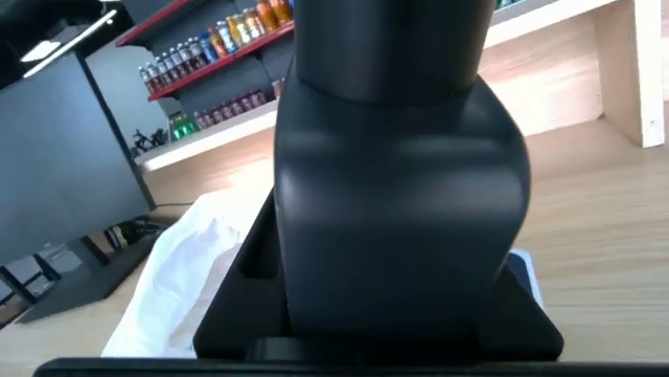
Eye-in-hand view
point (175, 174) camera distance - 74cm
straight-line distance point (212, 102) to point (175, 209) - 161cm
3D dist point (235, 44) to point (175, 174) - 144cm
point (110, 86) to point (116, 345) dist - 438cm
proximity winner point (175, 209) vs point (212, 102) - point (175, 209)
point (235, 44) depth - 193cm
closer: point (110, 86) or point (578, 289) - point (578, 289)
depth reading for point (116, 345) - 35cm
